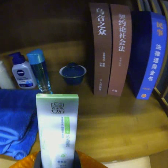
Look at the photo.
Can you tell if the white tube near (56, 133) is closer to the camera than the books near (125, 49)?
Yes
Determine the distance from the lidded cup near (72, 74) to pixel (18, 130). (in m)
They're about 0.216 metres apart.
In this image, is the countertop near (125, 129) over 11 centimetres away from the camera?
Yes
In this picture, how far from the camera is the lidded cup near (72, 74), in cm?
That's 32.5 centimetres.
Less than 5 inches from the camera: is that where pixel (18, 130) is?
No
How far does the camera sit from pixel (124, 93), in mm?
It's roughly 330 millimetres from the lens.
